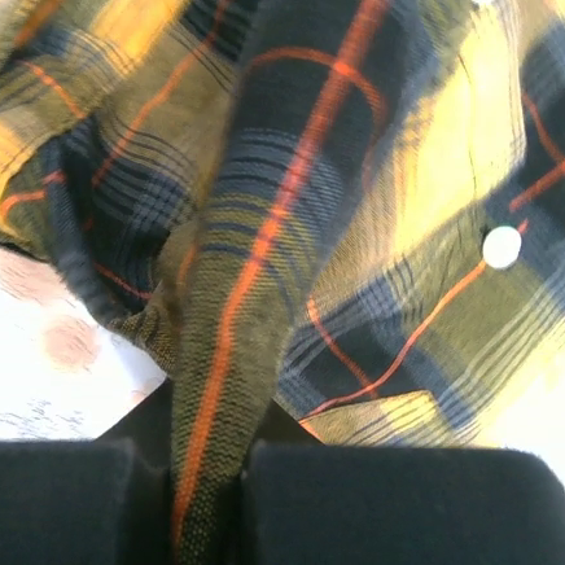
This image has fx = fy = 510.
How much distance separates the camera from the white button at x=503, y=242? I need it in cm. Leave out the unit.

18.9

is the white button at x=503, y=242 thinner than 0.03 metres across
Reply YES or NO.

YES

